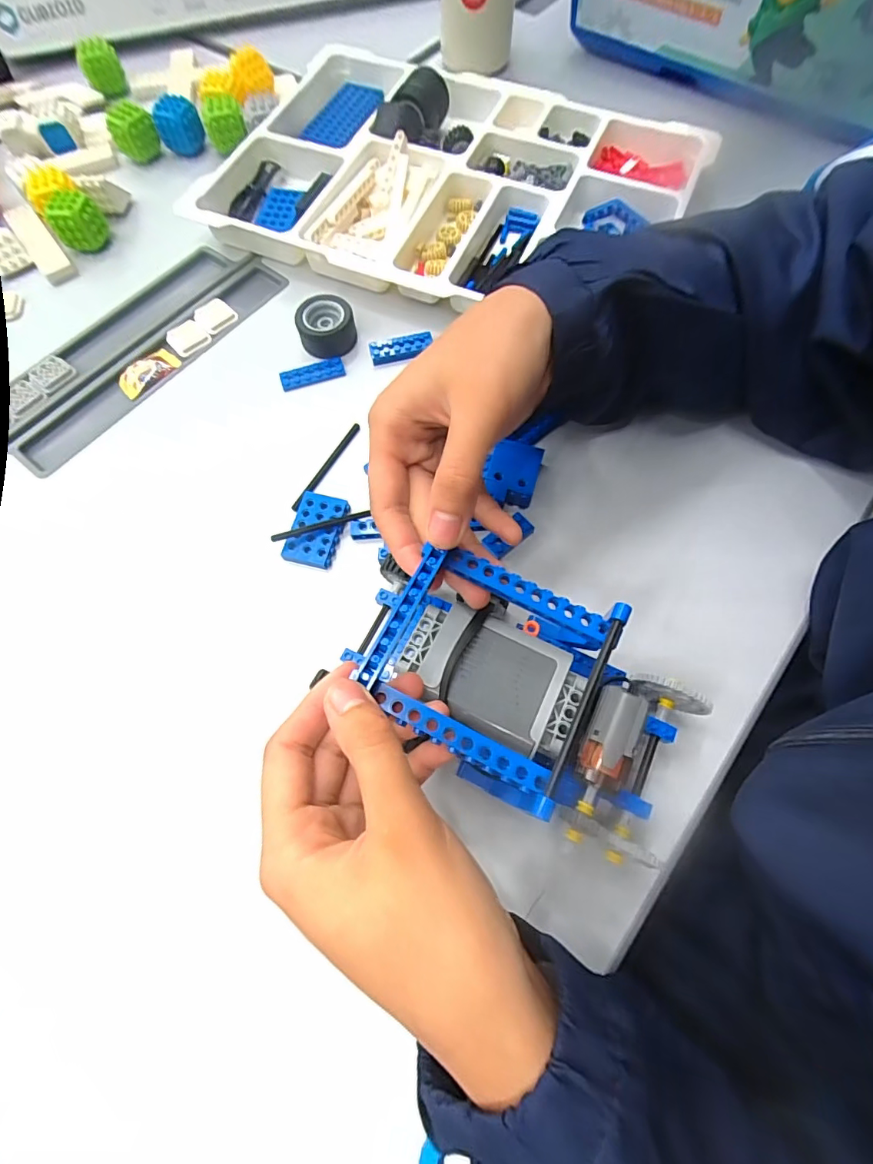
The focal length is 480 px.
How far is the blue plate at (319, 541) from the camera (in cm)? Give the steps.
Edge pixels: (328, 496), (303, 565)
Real size ≈ 4.7 cm
Size in the image = sqrt((328 - 303)^2 + (565 - 496)^2) = 73 px
Distance = focal length * real size / size in the image = 480 * 4.7 / 73 = 30.9 cm
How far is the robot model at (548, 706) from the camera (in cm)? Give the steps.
Edge pixels: (346, 650), (647, 818)
Real size ≈ 16.0 cm
Size in the image = sqrt((647 - 346)^2 + (818 - 650)^2) = 345 px
Distance = focal length * real size / size in the image = 480 * 16.0 / 345 = 22.3 cm
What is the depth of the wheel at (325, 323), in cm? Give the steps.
Edge pixels: (325, 294), (325, 359)
Real size ≈ 4.9 cm
Size in the image = 359 - 294 = 65 px
Distance = focal length * real size / size in the image = 480 * 4.9 / 65 = 36.2 cm
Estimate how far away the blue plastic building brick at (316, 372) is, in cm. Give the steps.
Edge pixels: (281, 384), (344, 365)
Real size ≈ 5.0 cm
Size in the image = sqrt((344 - 281)^2 + (384 - 365)^2) = 66 px
Distance = focal length * real size / size in the image = 480 * 5.0 / 66 = 36.4 cm
